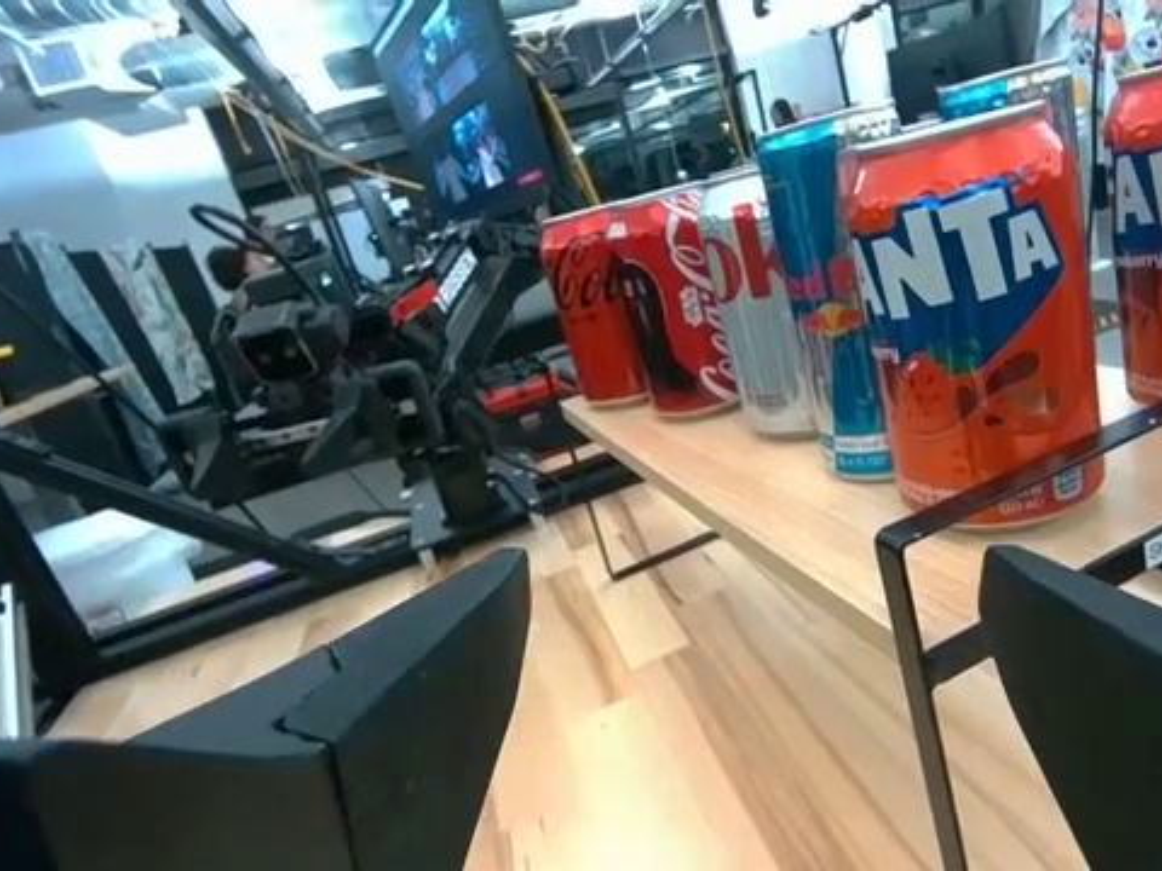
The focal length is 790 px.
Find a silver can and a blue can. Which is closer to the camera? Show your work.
Silver can: pixel (758, 327), depth ≈ 35.3 cm
Blue can: pixel (802, 148), depth ≈ 27.2 cm
Comparison: 27.2 < 35.3
Closer: blue can
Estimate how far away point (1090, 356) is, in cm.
23.3
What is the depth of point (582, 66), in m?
4.92
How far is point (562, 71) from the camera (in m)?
4.76
